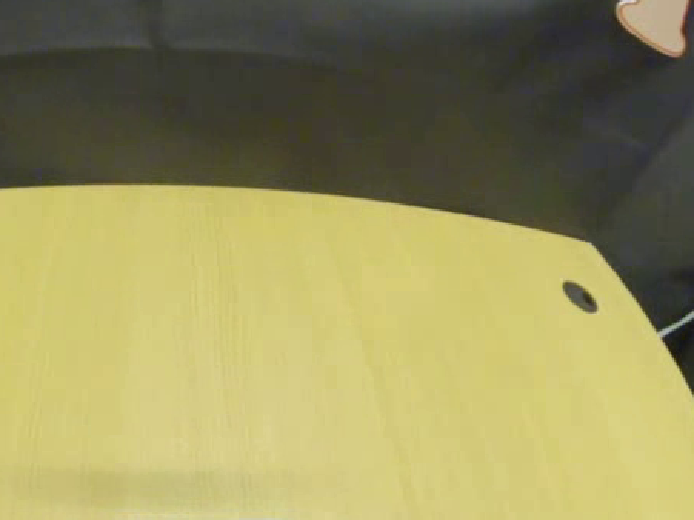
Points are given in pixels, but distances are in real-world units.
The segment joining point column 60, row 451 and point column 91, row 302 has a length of 5.1 inches.
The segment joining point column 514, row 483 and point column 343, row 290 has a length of 8.2 inches.
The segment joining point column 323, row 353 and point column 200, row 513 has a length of 6.0 inches.
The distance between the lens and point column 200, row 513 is 8.0 inches.
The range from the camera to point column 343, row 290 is 15.5 inches.
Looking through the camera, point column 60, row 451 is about 8.0 inches away.
